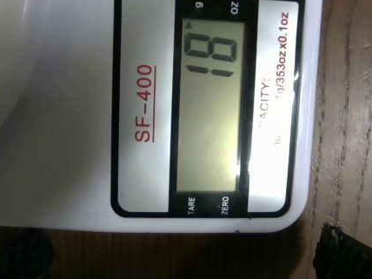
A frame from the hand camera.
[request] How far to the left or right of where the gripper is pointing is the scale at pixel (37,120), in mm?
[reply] 44 millimeters to the left
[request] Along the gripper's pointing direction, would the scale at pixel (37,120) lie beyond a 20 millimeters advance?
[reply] No
